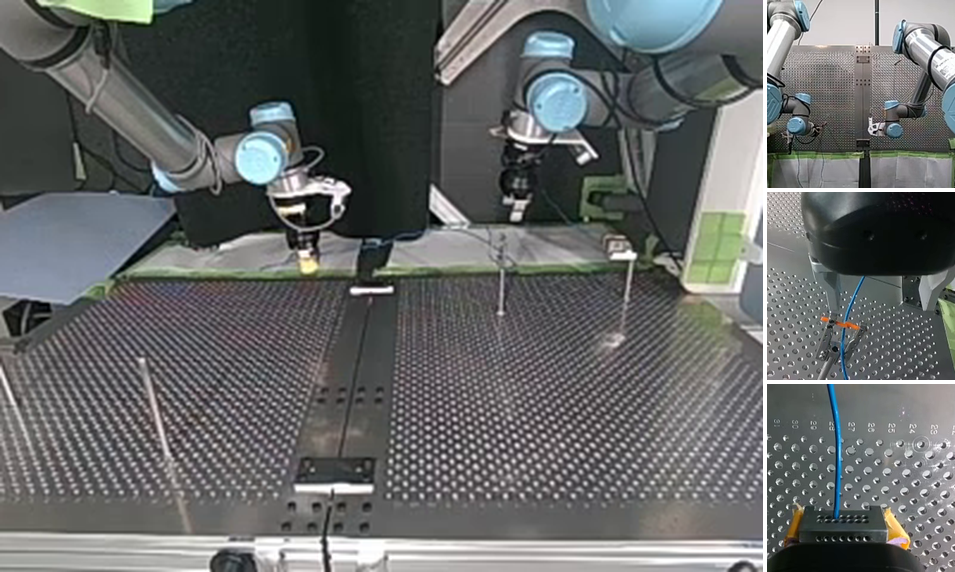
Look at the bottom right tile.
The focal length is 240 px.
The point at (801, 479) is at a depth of 10.2 in.
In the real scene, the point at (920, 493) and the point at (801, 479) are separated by 5.1 in, point to point.
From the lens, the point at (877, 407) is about 9.3 in away.
